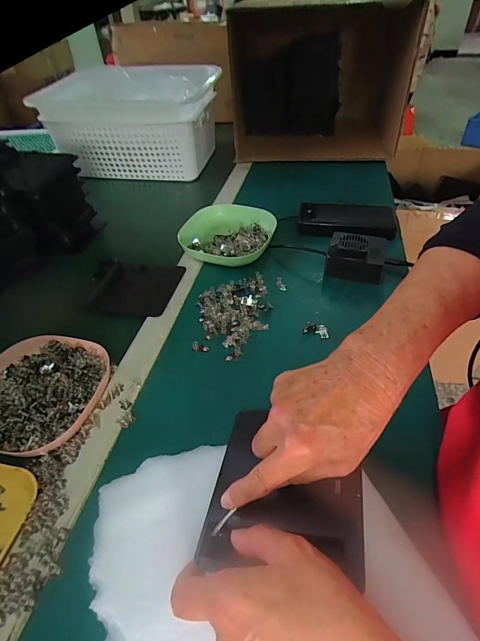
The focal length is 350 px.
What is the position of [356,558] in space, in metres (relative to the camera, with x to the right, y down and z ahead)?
(0.078, 0.159, 0.234)

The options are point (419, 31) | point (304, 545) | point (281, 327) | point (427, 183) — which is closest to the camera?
point (304, 545)

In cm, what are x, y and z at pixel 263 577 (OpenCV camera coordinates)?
(1.3, 14.0, 19.1)

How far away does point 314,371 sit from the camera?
260 mm

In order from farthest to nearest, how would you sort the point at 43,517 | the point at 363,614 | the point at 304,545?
the point at 43,517, the point at 304,545, the point at 363,614

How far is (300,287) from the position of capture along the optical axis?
0.492 meters

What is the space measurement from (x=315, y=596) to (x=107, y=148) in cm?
82.2

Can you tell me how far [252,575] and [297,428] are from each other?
8.4 cm

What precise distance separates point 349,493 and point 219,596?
114 millimetres

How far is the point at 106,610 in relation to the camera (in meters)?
0.237

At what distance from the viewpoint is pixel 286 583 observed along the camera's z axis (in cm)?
18.5

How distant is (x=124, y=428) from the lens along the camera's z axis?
342 mm

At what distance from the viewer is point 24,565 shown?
260 millimetres

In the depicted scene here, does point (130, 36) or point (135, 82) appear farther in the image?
point (130, 36)

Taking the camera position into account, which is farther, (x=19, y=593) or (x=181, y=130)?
(x=181, y=130)

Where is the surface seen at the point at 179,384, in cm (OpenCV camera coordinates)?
(-6.5, 6.9, 38.0)

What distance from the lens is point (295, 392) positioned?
0.251 m

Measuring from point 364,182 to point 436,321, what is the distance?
40.53 inches

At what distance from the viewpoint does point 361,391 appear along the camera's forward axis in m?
0.235

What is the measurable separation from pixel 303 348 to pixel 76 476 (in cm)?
26.4

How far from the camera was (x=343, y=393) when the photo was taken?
0.773 feet

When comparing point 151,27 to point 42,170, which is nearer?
point 42,170

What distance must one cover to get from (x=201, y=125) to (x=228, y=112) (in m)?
0.345
